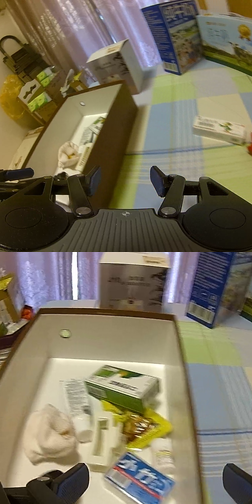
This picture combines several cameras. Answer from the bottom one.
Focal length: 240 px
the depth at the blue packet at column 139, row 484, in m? Around 0.278 m.
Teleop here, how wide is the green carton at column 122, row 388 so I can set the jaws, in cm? Looks like 6.3 cm.
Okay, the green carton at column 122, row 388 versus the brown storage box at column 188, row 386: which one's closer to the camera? I'd say the brown storage box.
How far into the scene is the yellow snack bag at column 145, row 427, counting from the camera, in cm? Approximately 35.1 cm.
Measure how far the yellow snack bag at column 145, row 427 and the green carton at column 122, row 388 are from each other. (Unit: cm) Looks like 6.7 cm.
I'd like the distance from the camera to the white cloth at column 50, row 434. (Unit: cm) 28.1 cm or so.
